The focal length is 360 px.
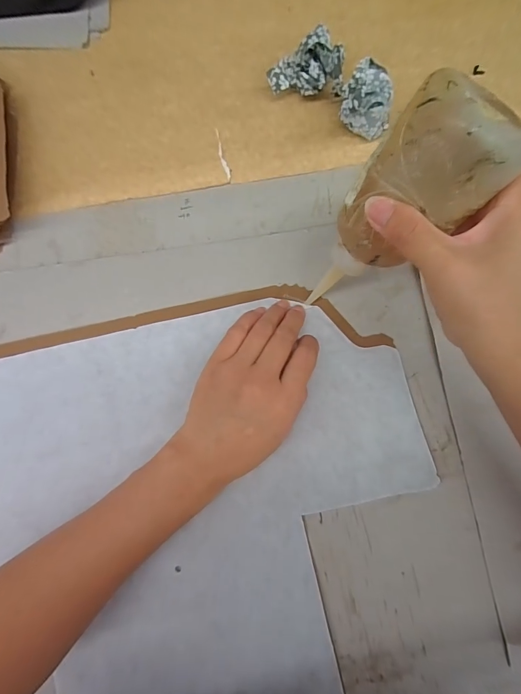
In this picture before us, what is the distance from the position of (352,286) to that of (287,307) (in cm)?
6.0

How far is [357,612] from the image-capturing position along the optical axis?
10.65 inches

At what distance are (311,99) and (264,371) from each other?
0.261 meters

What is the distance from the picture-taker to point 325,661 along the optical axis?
10.22 inches

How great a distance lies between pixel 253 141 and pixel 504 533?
0.385 metres

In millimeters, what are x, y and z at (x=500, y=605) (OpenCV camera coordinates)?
(178, 192, 265)

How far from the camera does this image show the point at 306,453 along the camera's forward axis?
11.37 inches

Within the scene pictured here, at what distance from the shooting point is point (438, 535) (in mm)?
277

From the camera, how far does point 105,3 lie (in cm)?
34.3

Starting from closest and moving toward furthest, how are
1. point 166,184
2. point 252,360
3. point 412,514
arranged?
point 252,360 < point 412,514 < point 166,184

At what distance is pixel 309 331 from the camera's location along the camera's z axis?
303 millimetres

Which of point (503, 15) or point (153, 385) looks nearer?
point (153, 385)

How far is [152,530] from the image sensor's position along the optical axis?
0.773 feet

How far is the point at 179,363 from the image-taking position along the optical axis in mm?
302

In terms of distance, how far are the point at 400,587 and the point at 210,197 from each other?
1.168 feet

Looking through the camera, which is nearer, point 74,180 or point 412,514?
point 412,514

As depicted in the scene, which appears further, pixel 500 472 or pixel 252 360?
pixel 500 472

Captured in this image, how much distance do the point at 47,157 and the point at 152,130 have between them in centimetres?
9.8

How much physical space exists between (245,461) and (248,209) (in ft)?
0.708

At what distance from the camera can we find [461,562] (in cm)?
27.3

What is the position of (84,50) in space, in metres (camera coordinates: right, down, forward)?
(-0.165, -0.278, 0.335)

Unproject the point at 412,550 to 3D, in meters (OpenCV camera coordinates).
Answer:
(0.117, 0.158, 0.277)

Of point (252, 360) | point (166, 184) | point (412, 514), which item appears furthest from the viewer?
point (166, 184)
